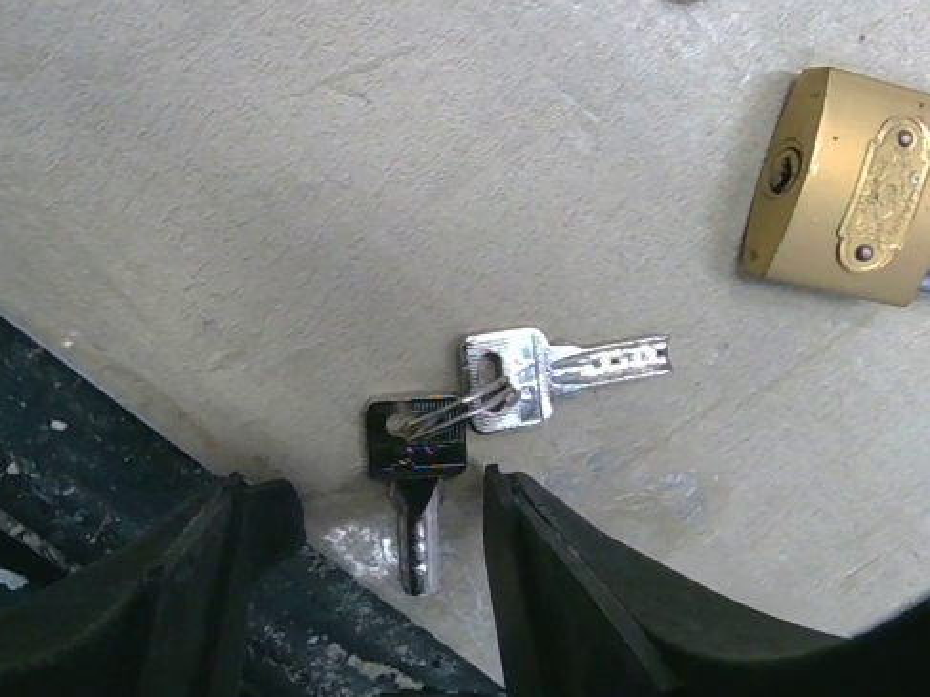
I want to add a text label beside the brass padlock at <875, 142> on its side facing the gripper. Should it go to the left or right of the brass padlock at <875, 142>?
Left.
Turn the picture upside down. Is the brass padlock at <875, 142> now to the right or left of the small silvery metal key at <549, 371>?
Left.
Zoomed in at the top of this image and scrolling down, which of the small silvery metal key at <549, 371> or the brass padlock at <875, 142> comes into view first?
The brass padlock.
